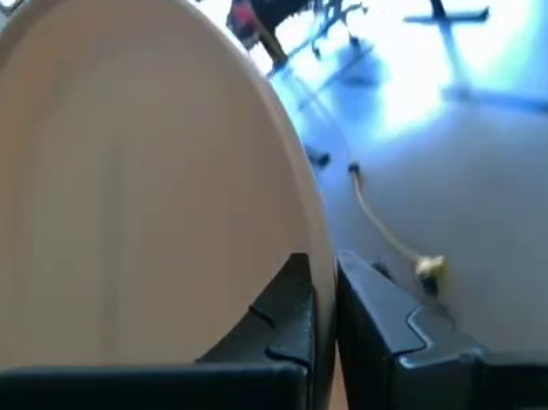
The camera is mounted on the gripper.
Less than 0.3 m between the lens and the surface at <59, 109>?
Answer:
Yes.
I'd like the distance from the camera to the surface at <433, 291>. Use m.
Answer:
1.54 m.
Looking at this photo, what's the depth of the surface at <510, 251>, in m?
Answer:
Roughly 1.50 m from the viewpoint.
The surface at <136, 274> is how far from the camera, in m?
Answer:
It's roughly 0.15 m from the lens.
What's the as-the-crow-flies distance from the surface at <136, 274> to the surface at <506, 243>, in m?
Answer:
It comes to 1.62 m.
